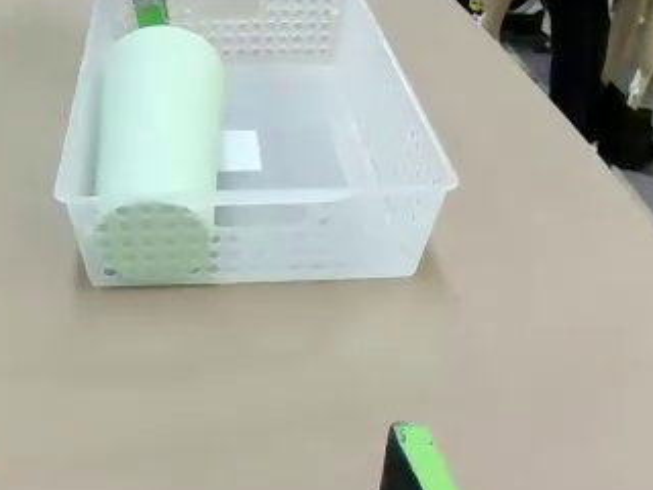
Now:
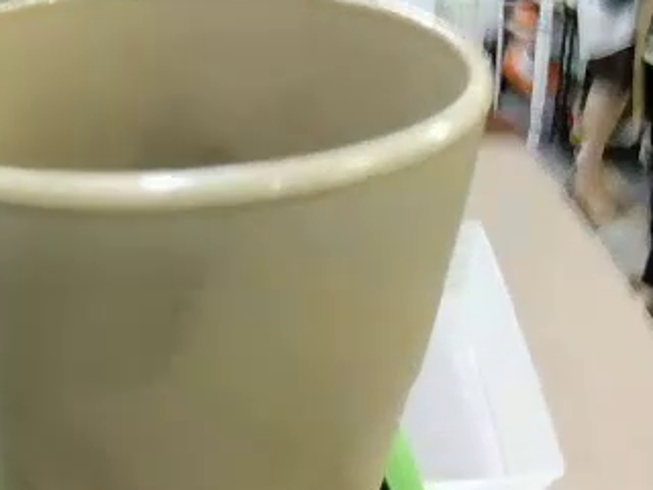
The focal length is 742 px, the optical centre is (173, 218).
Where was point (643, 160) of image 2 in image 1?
[545, 31]
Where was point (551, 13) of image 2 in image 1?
out of view
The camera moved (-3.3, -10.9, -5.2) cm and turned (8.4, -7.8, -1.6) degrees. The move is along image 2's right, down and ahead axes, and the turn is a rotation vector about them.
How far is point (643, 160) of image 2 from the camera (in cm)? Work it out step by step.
In image 1: (545, 31)
Lens distortion: too large to triangulate
Depth by eye: about 261.2 cm
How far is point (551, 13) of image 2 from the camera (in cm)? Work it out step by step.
In image 1: out of view, so can't triangulate
Depth by eye: about 257.3 cm
